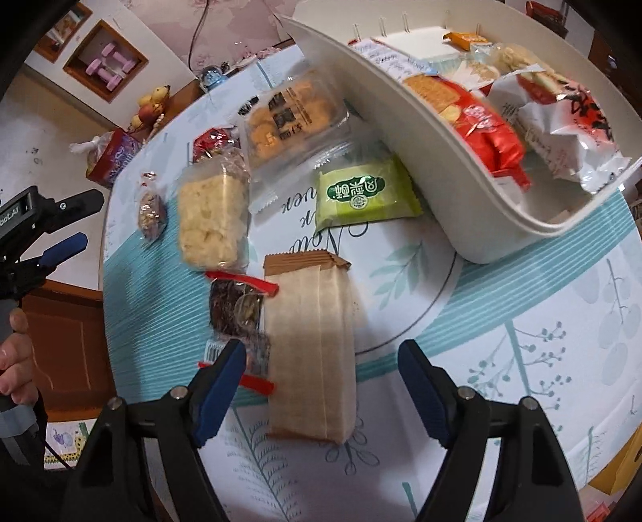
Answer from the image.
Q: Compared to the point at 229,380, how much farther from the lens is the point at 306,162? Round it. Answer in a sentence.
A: From the camera, the point at 306,162 is more distant than the point at 229,380 by 0.07 m.
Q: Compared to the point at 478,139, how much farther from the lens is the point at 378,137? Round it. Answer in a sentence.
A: From the camera, the point at 378,137 is more distant than the point at 478,139 by 0.08 m.
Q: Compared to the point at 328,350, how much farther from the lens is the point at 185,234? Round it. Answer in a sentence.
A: From the camera, the point at 185,234 is more distant than the point at 328,350 by 0.03 m.
